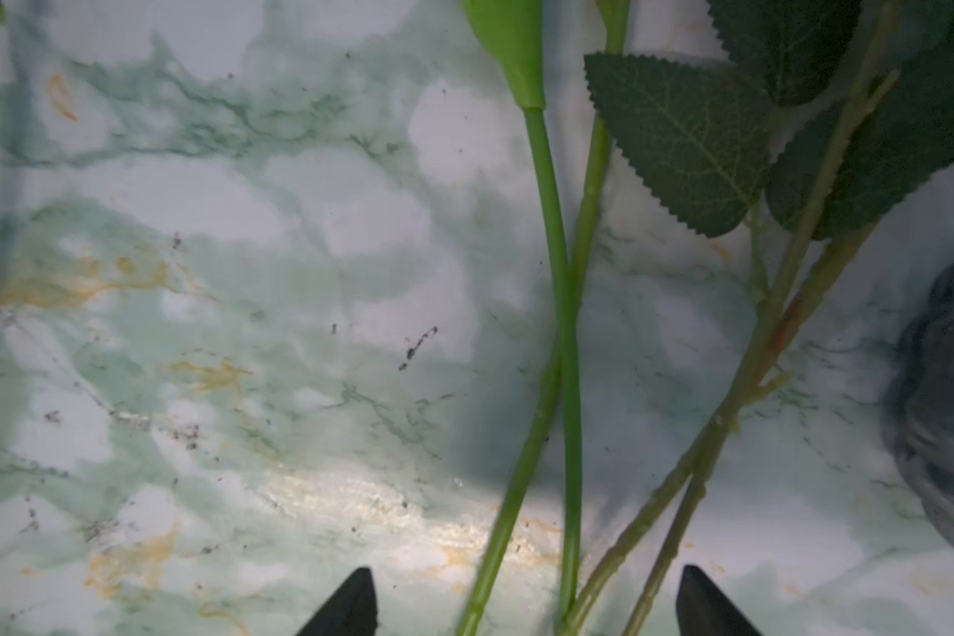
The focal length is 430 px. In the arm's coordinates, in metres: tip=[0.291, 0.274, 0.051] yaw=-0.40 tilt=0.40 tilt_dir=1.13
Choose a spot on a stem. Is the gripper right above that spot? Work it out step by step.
Stem: at (697, 460)
Spot straight below the gripper: (514, 516)
Error right in the image ~ 0.054 m
Error up in the image ~ 0.017 m
Image right, in the arm's axes = (cos(yaw), sin(yaw)) = (cos(-0.40), sin(-0.40)) = (0.921, -0.389)
Image up, in the arm's axes = (-sin(yaw), cos(yaw)) = (0.389, 0.921)
Move = error right * image right + error up * image up = 0.054 * (0.921, -0.389) + 0.017 * (0.389, 0.921) = (0.056, -0.005) m
New position = tip + move = (0.291, 0.274) + (0.056, -0.005) = (0.347, 0.269) m
Distance to move = sqrt(0.056**2 + (-0.005)**2) = 0.056 m
Lined up (within 0.02 m)? 0.056 >= 0.02, so no
